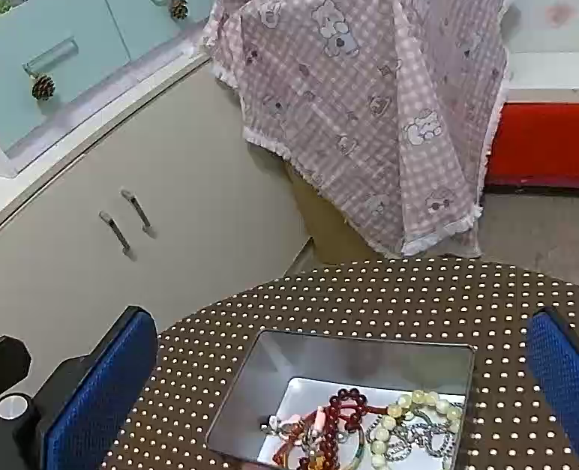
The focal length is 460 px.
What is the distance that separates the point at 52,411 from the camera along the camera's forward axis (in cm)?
7.3

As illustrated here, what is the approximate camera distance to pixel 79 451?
0.241 feet

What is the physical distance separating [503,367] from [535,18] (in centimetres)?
141.5

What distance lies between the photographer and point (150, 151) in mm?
940

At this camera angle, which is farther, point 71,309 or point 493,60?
point 493,60

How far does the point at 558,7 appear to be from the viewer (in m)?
1.184

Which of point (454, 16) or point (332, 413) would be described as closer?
point (332, 413)

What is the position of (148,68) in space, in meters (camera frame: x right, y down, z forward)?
(-0.342, -0.382, 1.013)

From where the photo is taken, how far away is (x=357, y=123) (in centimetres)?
101.2

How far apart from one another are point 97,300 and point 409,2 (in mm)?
858

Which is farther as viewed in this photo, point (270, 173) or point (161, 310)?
point (270, 173)

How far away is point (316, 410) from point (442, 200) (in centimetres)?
71.8

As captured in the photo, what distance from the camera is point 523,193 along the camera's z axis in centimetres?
138.0

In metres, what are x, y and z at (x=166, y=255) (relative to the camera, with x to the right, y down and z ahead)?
(-0.275, 0.050, 1.011)

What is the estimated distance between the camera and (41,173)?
2.492 ft

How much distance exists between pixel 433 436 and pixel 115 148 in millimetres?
799

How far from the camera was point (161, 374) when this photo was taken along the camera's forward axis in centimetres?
39.6
